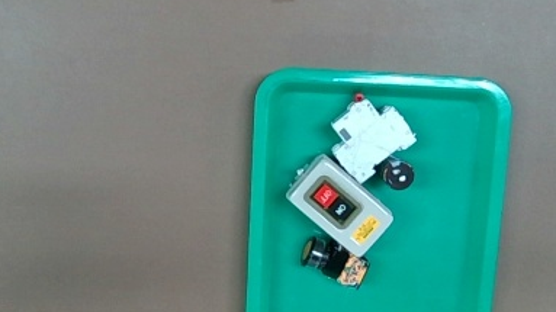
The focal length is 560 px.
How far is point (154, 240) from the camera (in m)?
0.616
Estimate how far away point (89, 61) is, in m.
0.588
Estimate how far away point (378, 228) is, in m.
0.565
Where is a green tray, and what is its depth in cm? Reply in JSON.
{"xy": [421, 304], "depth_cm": 62.7}
